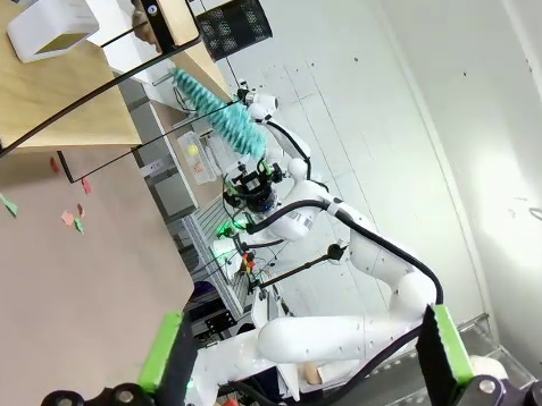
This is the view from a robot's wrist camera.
Compute the depth of the point at (280, 287) in camera coordinates. Measure in m. Tell me briefly.
Answer: Its depth is about 3.69 m.
Measure the point at (331, 264) to the point at (384, 306), straight line. Measure in m. Tell me briefly.
Answer: 0.68 m or so.
does the point at (515, 251) exceed 1 m in distance from the camera
Answer: yes
Which is further into the scene, the point at (490, 350) or the point at (502, 0)? Tell me briefly.
Answer: The point at (490, 350) sits farther back.
So how far away from us is the point at (384, 306) in this picture (m)? Tell me briefly.
Answer: 3.71 m, roughly.
So how far away from us is the point at (331, 264) in this picture (m)? Tell me briefly.
Answer: That's 3.66 m.
